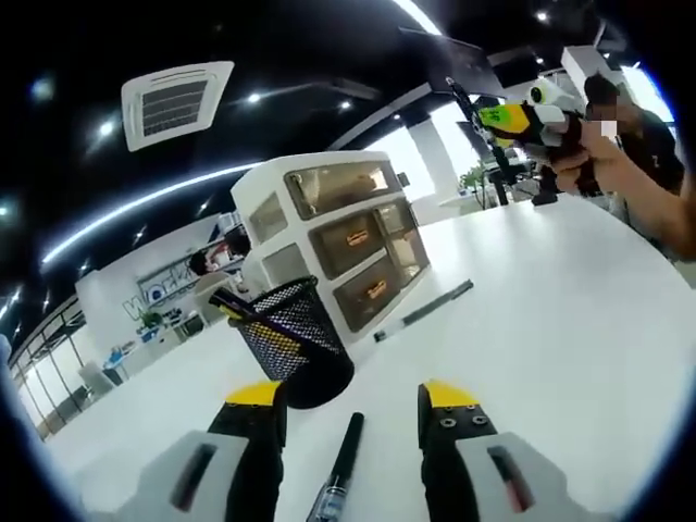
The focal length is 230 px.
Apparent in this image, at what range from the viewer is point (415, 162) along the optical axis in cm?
402.1

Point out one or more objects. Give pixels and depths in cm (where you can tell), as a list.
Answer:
- mesh cup (294,347)
- black pen (337,468): 10.0 cm

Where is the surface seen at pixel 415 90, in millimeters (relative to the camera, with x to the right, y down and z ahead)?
(1097, -3221, 2947)

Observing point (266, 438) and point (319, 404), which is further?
point (319, 404)

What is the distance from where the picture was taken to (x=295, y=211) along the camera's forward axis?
9.21 inches

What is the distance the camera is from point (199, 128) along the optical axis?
155.7 centimetres

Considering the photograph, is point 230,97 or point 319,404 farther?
point 230,97

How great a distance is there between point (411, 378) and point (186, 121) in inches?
97.74

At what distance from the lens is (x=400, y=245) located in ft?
1.144

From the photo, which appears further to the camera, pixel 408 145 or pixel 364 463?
pixel 408 145

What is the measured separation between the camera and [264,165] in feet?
0.770

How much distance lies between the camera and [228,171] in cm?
308.3

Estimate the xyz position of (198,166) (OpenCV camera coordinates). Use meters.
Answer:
(-2.303, -1.616, 2.578)

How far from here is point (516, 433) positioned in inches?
3.07

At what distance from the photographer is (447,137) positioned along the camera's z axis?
3442 millimetres

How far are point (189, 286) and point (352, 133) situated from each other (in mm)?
4408

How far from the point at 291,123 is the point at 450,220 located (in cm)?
328.4

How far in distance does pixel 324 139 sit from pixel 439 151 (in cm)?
223.6
